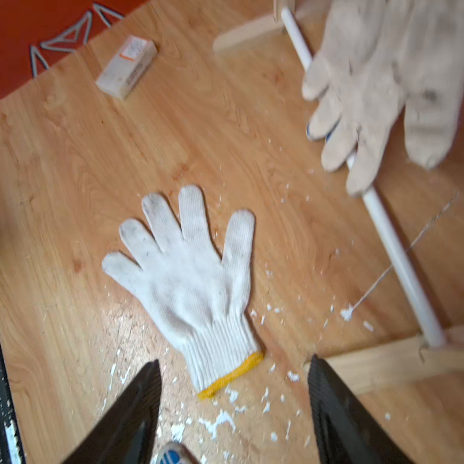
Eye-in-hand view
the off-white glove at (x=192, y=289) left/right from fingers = left by 4.8cm
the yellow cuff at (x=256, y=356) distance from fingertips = 16.2cm
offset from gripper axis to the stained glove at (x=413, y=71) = right by 11.3cm and up by 9.6cm
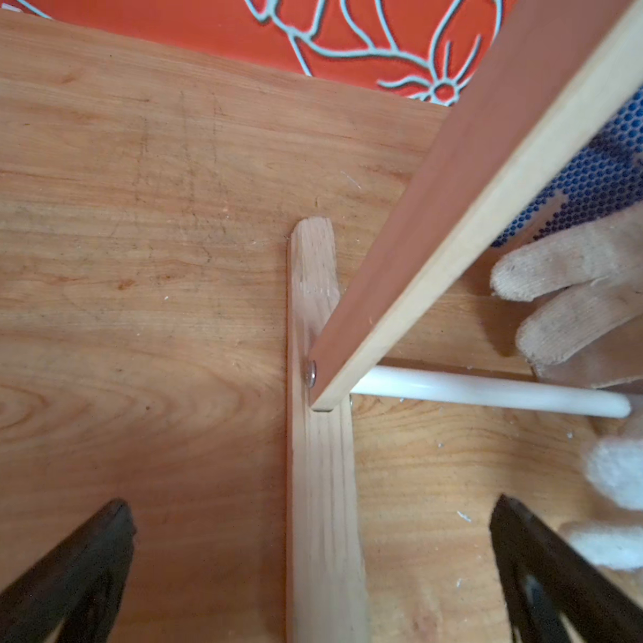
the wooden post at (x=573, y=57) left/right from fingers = right by 4.1cm
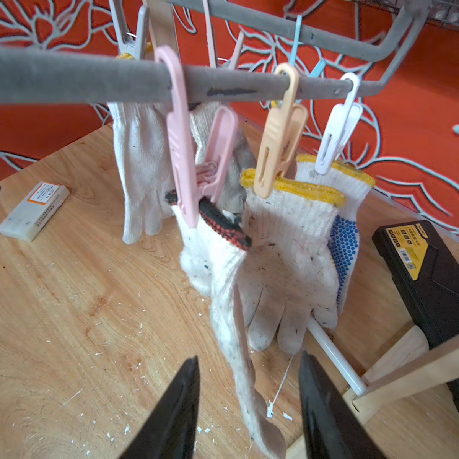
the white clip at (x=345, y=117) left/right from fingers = right by 6.5cm
